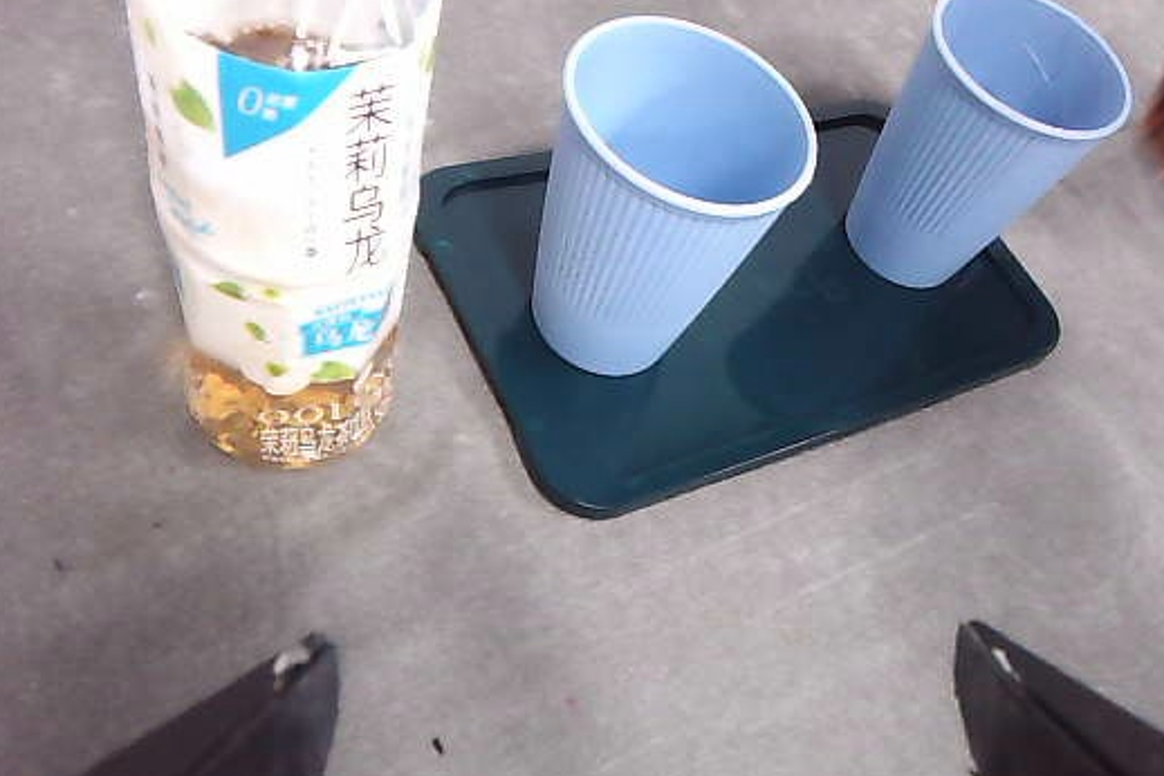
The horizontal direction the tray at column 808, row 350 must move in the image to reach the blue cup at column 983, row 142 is right.
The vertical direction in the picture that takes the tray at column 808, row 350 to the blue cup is up.
